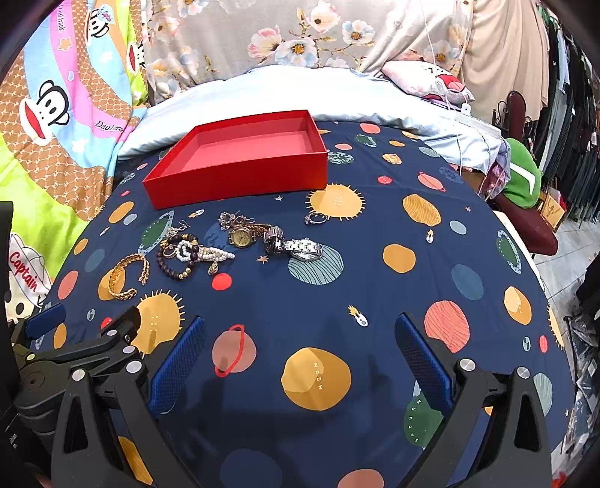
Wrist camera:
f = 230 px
<question>Depth check: is point (142, 189) in front of point (371, 306) from the camera's point of view?
[a] No [b] Yes</question>
<answer>a</answer>
<question>Determine whether point (248, 383) is positioned farther from the camera than point (358, 328).
[a] Yes [b] No</question>
<answer>b</answer>
<question>Pick the farther one: point (431, 162) or point (234, 399).
[a] point (234, 399) [b] point (431, 162)</question>
<answer>b</answer>
<question>Depth of point (363, 405) from the viewer?
[a] 13 cm [b] 9 cm</question>
<answer>a</answer>
<question>What's the length of the vector from point (371, 306) to point (234, 399)?
[a] 13 cm [b] 21 cm</question>
<answer>a</answer>
<question>How much distance lies between point (358, 328) and point (431, 162), point to point?
[a] 6 cm [b] 10 cm [c] 19 cm [d] 35 cm</question>
<answer>d</answer>
